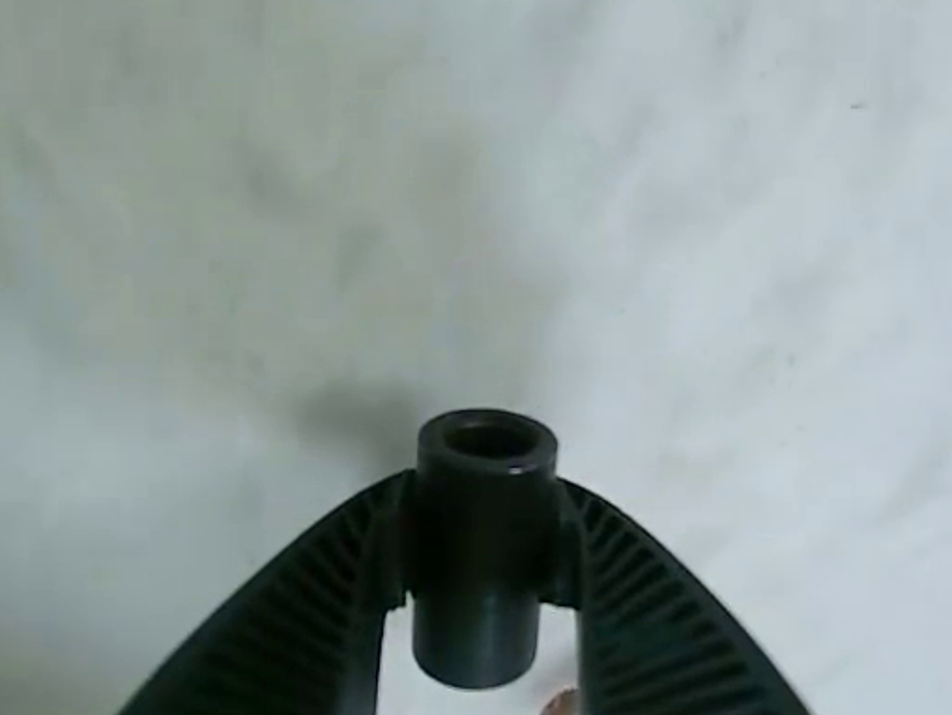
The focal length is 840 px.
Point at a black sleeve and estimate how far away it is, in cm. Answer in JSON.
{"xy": [485, 579], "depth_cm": 11.9}
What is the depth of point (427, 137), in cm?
13.0
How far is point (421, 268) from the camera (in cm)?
13.5
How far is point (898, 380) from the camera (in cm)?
14.7
